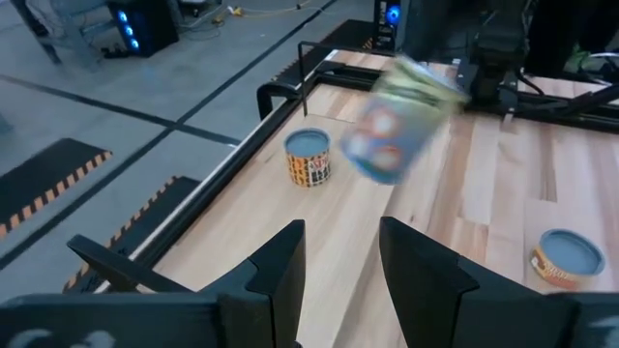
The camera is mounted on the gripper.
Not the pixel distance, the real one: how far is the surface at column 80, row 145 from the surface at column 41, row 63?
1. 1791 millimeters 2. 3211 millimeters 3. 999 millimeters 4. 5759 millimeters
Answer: 1
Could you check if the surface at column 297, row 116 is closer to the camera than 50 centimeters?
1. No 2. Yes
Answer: 1
